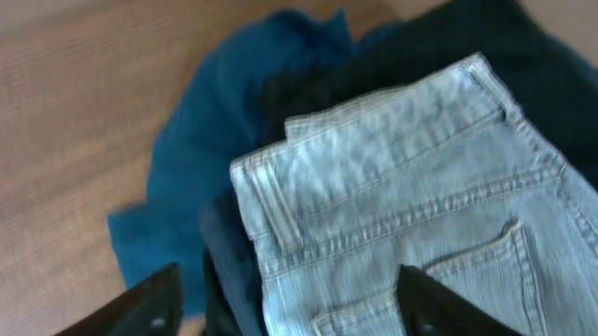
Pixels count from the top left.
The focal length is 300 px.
From the hand's current position, the denim near [431, 186] is to the right.
